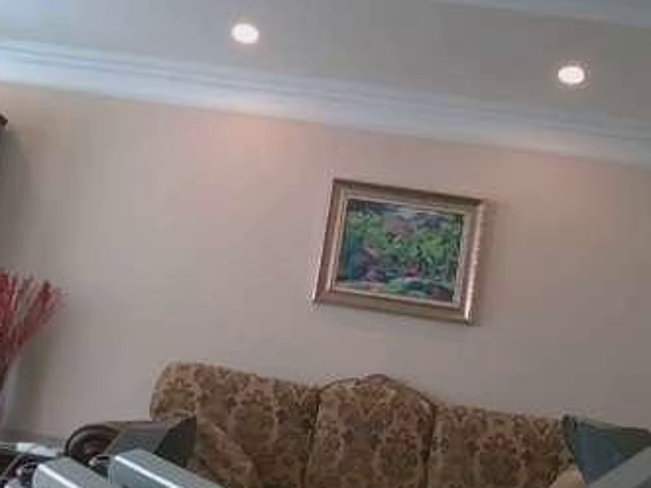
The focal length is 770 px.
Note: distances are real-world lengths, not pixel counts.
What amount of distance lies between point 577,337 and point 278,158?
1.71 metres

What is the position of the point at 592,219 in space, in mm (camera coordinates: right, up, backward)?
(1323, 122, -3771)

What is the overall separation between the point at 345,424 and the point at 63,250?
5.430 ft

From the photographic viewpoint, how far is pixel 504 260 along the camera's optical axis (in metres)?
3.75

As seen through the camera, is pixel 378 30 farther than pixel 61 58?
No

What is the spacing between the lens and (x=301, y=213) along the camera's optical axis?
3.84 m

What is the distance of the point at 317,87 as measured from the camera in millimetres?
3943

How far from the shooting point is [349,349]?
3.69m

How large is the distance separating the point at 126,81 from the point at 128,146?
353 mm

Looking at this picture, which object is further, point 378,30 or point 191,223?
point 191,223

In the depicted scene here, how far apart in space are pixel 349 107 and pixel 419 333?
1.20m

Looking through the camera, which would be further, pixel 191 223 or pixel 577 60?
pixel 191 223

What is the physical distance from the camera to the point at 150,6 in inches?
136.66

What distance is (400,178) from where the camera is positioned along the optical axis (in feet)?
12.66

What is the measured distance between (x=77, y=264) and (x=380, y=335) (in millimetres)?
1535

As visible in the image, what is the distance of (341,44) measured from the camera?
11.635 feet

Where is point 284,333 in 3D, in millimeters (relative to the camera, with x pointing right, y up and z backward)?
(-198, -432, -3720)

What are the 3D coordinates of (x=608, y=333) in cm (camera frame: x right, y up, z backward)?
(136.0, -43.0, -365.0)

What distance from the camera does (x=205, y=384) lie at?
3.41 meters

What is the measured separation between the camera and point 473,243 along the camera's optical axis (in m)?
3.76

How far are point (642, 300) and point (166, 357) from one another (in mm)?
2318
